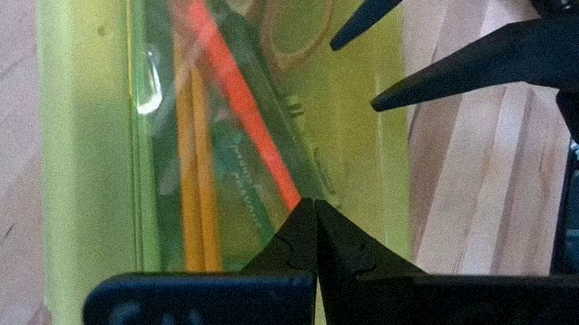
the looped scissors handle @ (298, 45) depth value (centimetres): 16
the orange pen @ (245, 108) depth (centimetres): 15
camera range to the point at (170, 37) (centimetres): 13
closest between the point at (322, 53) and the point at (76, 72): point at (76, 72)
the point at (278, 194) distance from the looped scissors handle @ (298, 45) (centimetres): 8
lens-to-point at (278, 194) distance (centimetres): 15
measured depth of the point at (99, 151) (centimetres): 12
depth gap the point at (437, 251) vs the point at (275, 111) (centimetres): 6
